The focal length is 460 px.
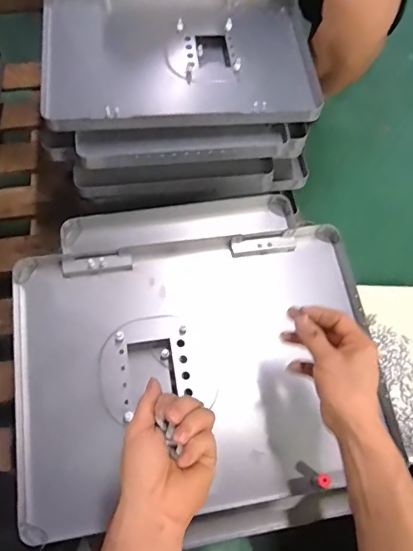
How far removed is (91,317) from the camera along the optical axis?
0.62 meters

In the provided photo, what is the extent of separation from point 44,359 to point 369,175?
1032 mm

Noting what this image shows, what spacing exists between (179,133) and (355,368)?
0.51m

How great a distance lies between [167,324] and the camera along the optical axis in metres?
0.62

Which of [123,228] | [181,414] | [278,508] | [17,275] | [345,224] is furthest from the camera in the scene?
[345,224]

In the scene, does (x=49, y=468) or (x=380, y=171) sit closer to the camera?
(x=49, y=468)

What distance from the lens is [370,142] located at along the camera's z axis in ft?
4.36

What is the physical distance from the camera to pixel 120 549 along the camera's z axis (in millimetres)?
351

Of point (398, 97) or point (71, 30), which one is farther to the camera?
point (398, 97)

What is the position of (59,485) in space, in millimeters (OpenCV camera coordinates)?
(-174, 249, 536)

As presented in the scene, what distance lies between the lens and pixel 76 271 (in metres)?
0.64

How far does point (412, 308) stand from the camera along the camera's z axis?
1.07 metres

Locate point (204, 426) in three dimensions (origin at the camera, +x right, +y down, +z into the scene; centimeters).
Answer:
(-0.2, 13.5, 40.7)

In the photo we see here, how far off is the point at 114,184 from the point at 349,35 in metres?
0.47

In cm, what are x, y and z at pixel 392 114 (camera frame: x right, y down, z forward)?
(53.5, -46.1, 136.4)

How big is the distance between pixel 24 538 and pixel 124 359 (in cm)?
23.0

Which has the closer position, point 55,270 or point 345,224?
point 55,270

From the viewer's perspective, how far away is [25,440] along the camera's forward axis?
21.82 inches

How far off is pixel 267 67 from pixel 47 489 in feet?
2.69

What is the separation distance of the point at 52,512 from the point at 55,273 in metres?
0.30

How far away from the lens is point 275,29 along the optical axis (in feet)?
3.07

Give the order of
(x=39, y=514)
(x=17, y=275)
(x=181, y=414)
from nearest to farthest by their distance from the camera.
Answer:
(x=181, y=414), (x=39, y=514), (x=17, y=275)

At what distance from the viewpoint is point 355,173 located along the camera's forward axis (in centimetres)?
128.6
